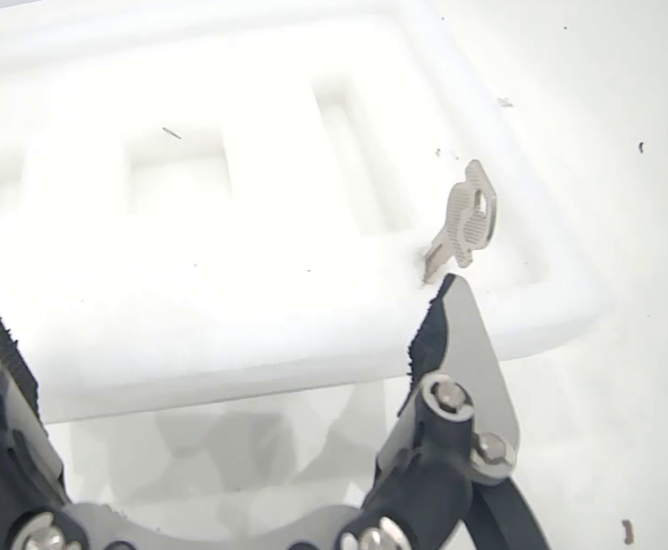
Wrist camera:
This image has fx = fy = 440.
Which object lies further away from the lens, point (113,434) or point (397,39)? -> I'd go with point (397,39).
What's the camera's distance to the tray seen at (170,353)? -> 14.1 cm or so.
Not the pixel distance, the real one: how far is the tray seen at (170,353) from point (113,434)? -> About 5.5 cm apart.
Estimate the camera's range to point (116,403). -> About 14.1 cm.
